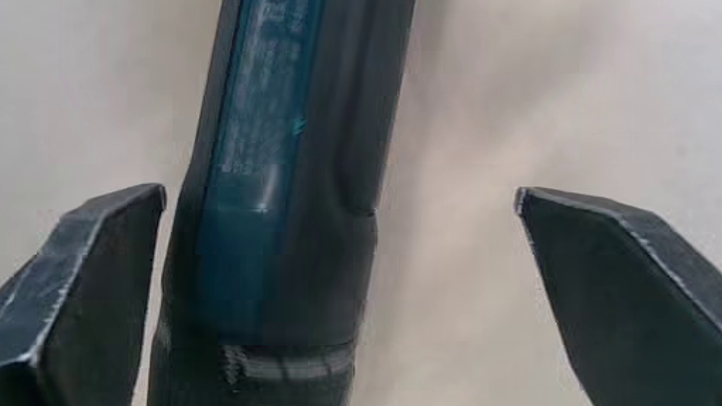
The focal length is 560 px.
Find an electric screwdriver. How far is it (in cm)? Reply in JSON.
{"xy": [274, 227], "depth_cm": 8.2}
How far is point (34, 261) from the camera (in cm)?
7.2
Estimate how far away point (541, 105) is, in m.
0.12
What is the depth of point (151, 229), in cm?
9.6
